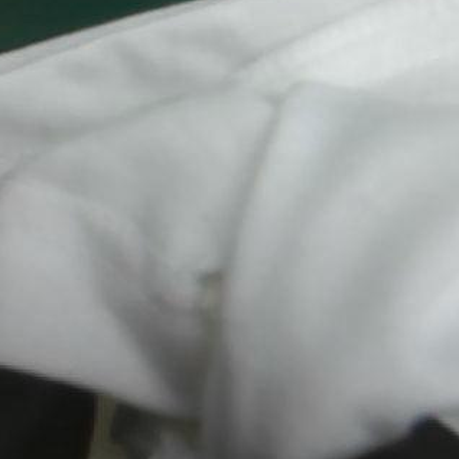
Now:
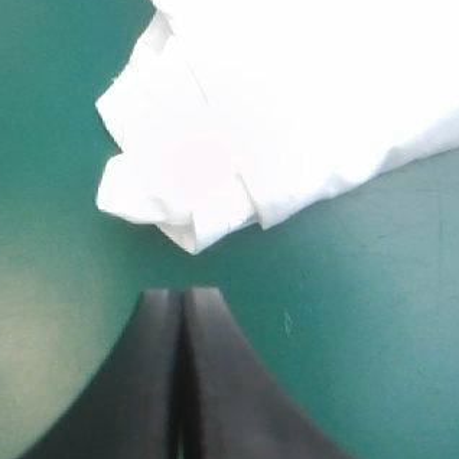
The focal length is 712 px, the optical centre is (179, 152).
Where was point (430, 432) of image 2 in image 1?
out of view
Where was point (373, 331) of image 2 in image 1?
out of view
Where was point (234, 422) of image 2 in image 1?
on the gripper
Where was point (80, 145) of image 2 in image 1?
out of view
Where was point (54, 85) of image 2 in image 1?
out of view
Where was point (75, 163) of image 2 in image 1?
out of view
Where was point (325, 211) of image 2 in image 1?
out of view
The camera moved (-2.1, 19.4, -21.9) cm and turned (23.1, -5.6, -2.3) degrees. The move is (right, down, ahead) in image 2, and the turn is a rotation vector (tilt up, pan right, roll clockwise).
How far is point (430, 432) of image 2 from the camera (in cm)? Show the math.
In image 1: out of view, so can't triangulate
Depth by eye ≈ 29.2 cm
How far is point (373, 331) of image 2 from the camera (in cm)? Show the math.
In image 1: out of view, so can't triangulate
Depth by eye ≈ 29.9 cm
